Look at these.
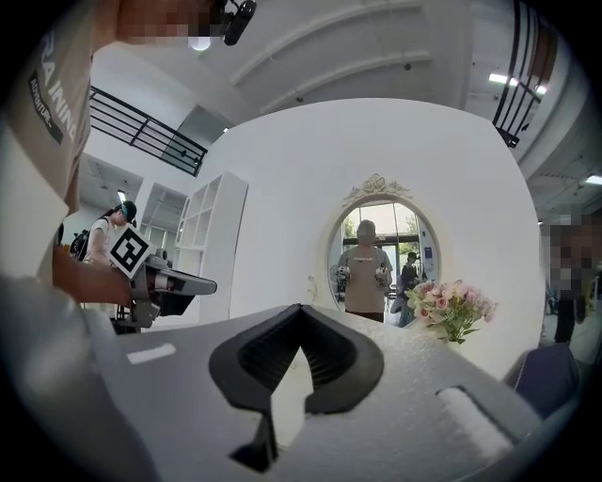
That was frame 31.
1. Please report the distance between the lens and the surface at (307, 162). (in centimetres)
84.6 centimetres
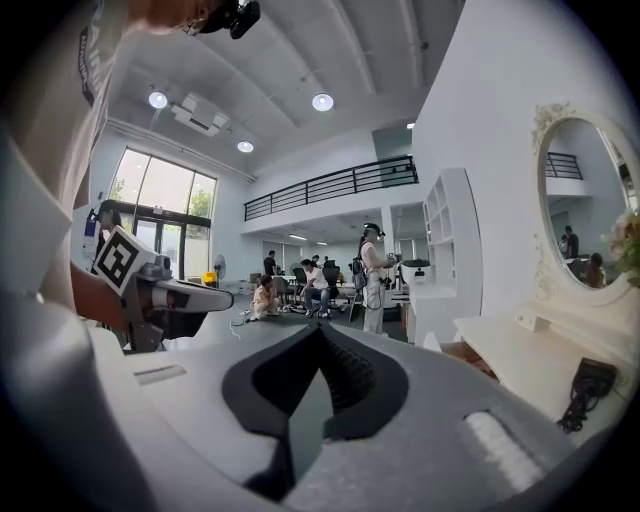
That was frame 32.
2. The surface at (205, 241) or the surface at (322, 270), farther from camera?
the surface at (205, 241)
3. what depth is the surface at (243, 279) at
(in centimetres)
554.6 centimetres
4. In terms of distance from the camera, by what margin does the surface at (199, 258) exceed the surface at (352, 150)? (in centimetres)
62.9 centimetres
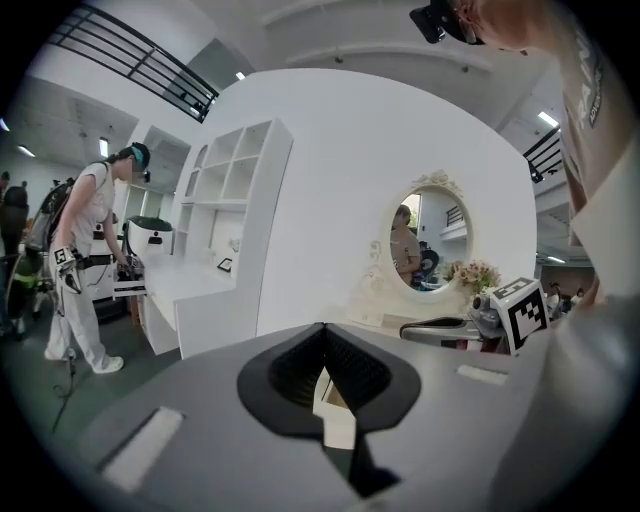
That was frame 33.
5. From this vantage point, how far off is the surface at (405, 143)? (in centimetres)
72.6 centimetres
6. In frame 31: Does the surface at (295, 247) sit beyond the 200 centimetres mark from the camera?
no
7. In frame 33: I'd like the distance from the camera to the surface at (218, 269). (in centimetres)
101.4 centimetres
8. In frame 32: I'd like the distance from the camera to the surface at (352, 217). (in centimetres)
418.7 centimetres
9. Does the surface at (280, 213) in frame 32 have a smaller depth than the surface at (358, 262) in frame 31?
no
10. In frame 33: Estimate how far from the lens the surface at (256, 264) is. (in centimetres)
92.1 centimetres
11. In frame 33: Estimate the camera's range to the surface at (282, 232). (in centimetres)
97.0 centimetres
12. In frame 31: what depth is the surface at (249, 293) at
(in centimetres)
85.7 centimetres
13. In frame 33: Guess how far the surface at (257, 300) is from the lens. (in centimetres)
98.4 centimetres
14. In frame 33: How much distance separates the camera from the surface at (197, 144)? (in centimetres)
154.6 centimetres
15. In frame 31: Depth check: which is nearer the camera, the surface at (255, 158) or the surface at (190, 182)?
the surface at (255, 158)
